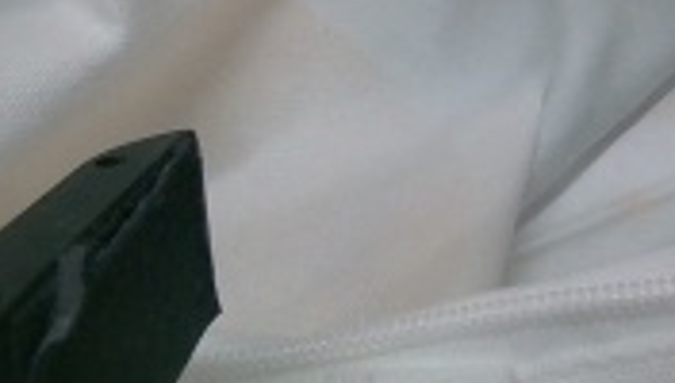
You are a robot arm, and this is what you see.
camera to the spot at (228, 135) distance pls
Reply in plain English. 18.7cm, roughly.
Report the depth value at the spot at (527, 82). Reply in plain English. The depth is 18.9cm.
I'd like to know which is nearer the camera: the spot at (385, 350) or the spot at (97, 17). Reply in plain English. the spot at (385, 350)
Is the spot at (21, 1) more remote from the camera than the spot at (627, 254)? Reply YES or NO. NO
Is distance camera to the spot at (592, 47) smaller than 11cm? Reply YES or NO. NO
